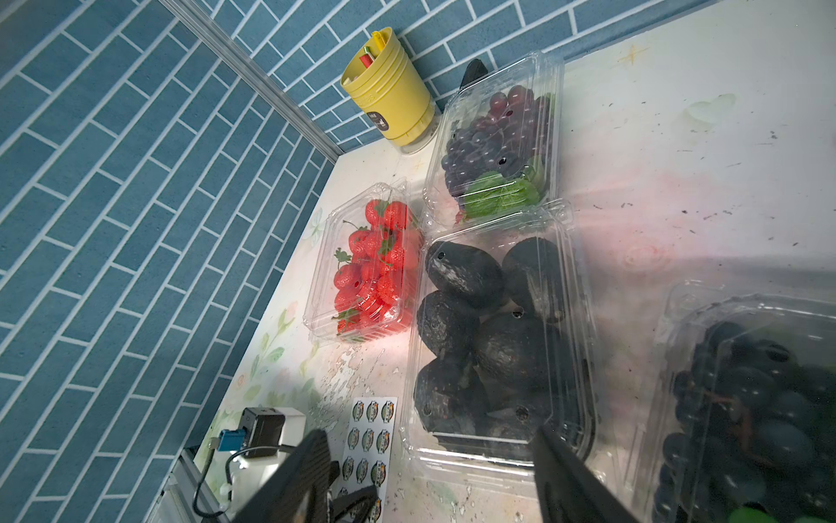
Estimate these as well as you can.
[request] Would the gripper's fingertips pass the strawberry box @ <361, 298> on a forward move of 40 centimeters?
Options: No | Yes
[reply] Yes
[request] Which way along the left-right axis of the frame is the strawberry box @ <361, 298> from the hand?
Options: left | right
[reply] left
